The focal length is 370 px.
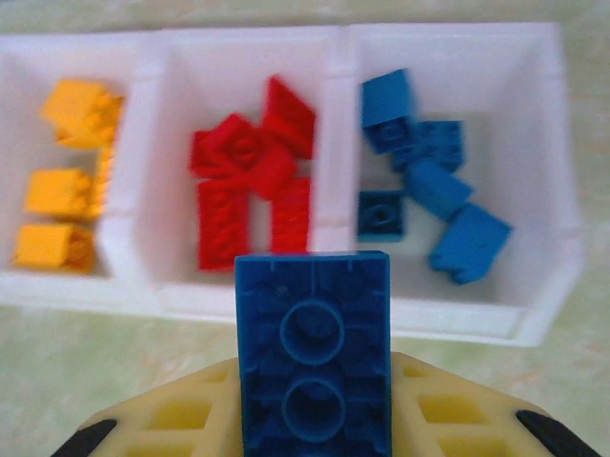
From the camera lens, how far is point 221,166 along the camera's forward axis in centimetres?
25.3

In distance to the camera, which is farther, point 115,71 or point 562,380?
point 115,71

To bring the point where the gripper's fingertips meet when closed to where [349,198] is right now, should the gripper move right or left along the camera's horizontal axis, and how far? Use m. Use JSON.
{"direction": "right", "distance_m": 0.020}

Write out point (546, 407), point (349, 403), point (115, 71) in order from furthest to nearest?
point (115, 71)
point (546, 407)
point (349, 403)

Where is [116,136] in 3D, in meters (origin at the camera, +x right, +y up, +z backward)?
(-0.143, 0.069, -0.276)

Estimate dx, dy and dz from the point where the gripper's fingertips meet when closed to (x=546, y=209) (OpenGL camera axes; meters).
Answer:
(0.123, 0.047, -0.100)

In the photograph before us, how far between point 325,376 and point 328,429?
0.010 metres

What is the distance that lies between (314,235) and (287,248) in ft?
0.196

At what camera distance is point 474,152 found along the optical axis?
273mm

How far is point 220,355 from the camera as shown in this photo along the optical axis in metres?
0.261

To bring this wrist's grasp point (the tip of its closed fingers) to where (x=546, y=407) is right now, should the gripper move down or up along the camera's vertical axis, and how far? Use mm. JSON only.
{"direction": "down", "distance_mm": 76}

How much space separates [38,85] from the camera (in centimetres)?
27.7

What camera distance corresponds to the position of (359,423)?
7.5cm

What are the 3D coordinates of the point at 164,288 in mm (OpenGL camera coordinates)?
(-89, -37, -229)

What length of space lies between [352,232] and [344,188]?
0.081 feet

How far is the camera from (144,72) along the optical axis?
232 mm

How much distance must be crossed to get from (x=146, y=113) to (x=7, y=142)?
118 mm

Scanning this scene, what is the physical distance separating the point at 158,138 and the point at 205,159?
0.045 metres

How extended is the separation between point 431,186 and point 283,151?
99 mm

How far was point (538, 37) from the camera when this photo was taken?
209mm

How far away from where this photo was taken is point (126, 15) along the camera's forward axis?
13.70 inches

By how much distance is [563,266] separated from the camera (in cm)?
17.9

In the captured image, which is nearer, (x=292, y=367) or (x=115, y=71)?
(x=292, y=367)

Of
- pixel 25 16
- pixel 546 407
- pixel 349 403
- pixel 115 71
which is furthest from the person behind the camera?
pixel 25 16

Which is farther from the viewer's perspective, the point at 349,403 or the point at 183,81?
the point at 183,81

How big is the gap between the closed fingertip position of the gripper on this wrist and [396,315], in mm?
133

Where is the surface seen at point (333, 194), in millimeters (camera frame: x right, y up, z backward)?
(13, 18, -198)
